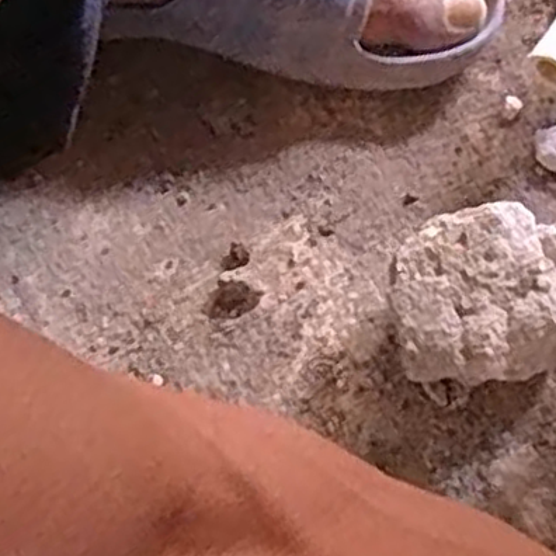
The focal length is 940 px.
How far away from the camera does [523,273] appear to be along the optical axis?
35.5cm

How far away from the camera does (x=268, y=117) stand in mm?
452

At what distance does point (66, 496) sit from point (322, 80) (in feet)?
1.03

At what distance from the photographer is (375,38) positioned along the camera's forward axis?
0.42 m

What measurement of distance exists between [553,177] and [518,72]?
0.06 meters

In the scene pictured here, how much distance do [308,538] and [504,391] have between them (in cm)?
20.6

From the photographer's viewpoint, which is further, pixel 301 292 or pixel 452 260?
pixel 301 292

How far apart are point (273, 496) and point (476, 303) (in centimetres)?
17.4

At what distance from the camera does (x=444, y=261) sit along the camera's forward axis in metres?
0.36

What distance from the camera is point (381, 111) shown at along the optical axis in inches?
17.48

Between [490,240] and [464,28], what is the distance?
0.402 feet

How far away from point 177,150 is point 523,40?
6.95 inches

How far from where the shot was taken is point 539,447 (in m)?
0.38

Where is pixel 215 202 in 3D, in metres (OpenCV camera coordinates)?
(-0.028, -0.035, 0.437)

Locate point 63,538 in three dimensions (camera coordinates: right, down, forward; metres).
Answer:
(-0.035, 0.043, 0.158)

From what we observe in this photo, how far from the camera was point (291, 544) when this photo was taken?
7.82 inches

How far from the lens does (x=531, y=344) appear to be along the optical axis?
1.148 ft

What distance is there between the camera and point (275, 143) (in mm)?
447

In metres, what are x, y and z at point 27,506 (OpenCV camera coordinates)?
(-0.039, 0.036, 0.152)
